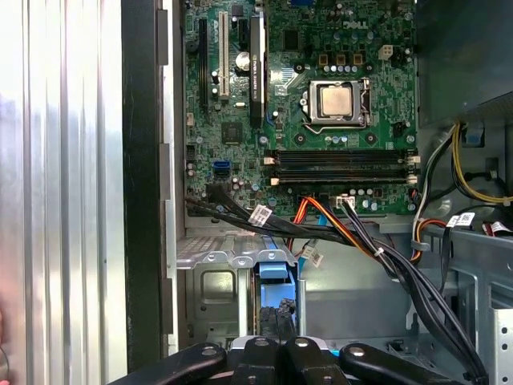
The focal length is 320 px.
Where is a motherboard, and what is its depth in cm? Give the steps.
Pixel: (300, 86)
Endpoints: (186, 107), (415, 107)
Size in the image = 415 - 186 = 229 px
Physical size ≈ 24.5 cm
Depth = focal length * physical size / size in the image = 320 * 24.5 / 229 = 34.2 cm
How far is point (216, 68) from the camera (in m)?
0.33
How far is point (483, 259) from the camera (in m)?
0.24
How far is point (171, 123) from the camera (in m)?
0.18
